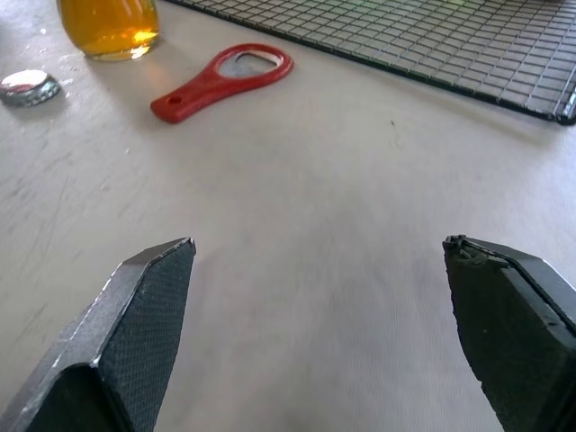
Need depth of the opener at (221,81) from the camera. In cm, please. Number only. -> 19.8
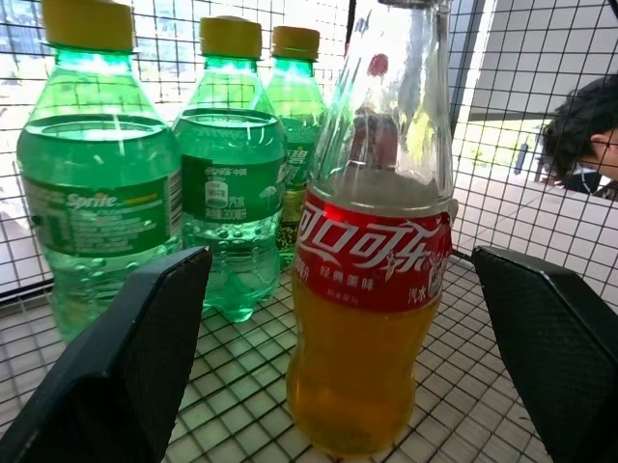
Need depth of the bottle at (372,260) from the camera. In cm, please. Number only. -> 11.3
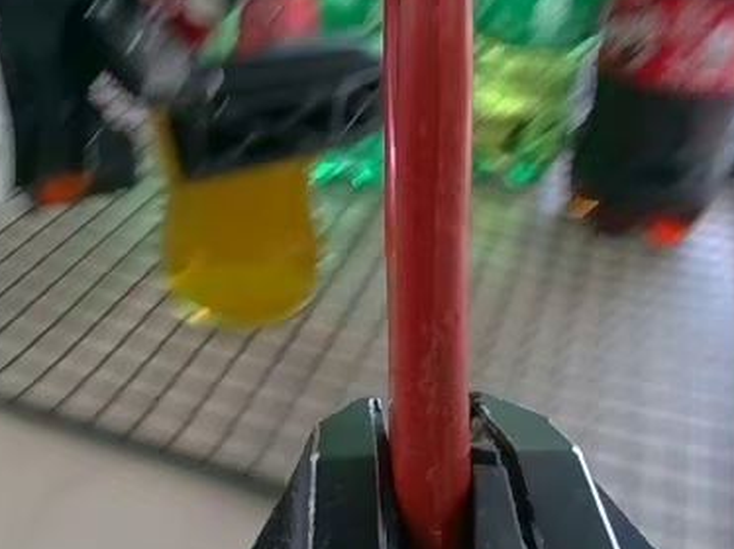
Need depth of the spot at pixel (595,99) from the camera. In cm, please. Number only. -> 33.0
